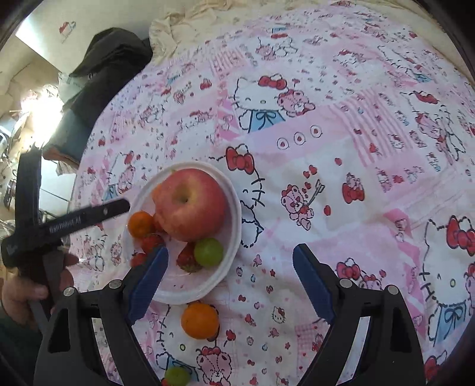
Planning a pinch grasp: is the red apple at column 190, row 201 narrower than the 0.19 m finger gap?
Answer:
yes
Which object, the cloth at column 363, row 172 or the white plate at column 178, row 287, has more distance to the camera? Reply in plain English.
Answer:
Checking the cloth at column 363, row 172 against the white plate at column 178, row 287, the farther from the camera turns out to be the white plate.
